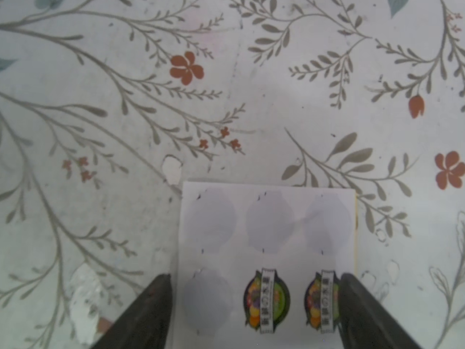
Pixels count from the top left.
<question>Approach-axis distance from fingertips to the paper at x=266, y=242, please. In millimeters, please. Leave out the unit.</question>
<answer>8</answer>
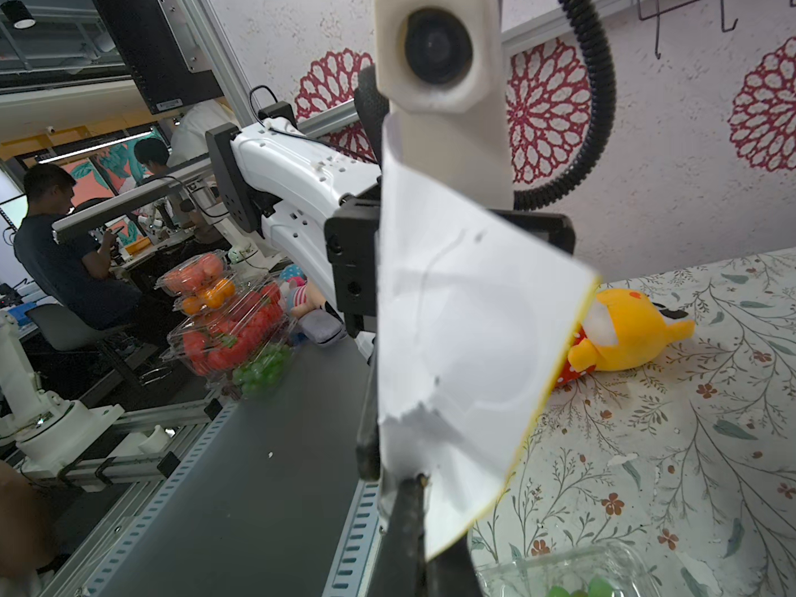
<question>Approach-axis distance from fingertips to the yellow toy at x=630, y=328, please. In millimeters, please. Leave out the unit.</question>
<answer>300</answer>
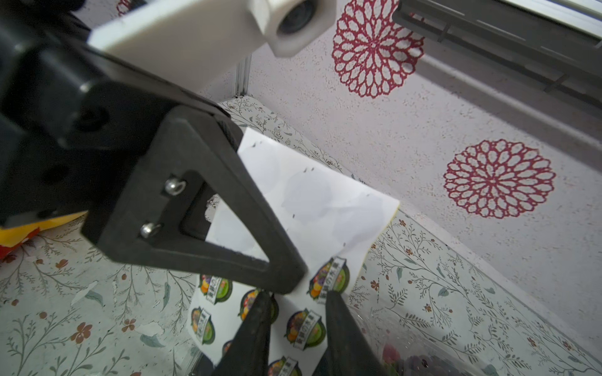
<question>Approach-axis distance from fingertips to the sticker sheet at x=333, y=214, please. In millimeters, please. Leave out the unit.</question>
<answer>14</answer>
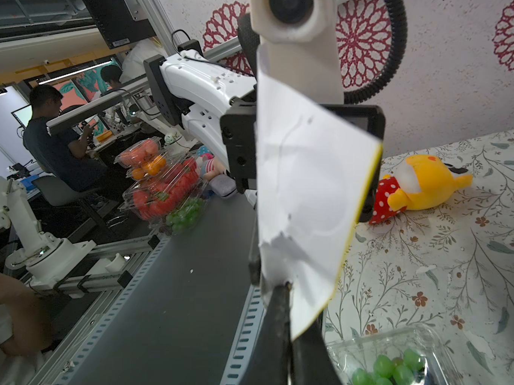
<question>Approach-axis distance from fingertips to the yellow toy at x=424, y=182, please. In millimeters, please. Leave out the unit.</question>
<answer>297</answer>
